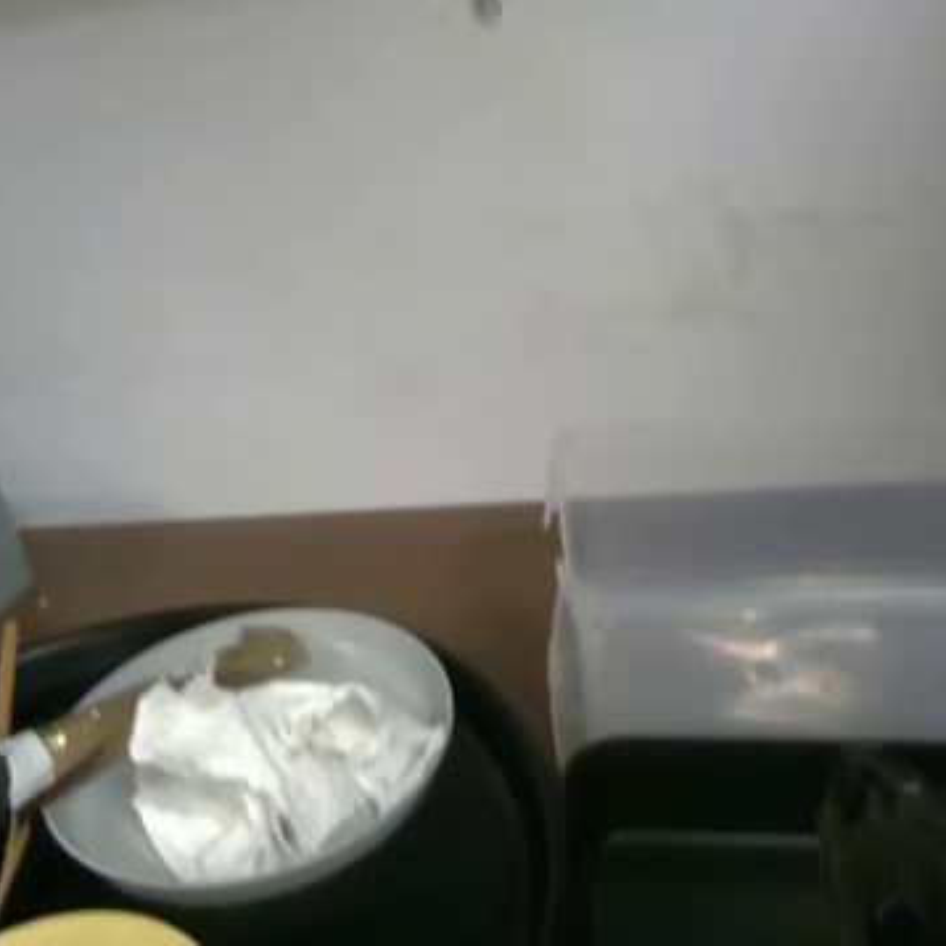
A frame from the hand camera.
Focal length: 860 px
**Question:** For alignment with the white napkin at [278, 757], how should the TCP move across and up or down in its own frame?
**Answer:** 0.052 m to the left, 0.168 m down.

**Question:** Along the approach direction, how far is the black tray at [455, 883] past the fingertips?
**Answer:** 0.156 m.

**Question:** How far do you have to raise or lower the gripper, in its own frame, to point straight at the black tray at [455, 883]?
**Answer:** 0.205 m down.

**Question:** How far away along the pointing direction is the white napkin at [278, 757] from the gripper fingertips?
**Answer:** 0.183 m.

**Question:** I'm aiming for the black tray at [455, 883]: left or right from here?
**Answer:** Right.

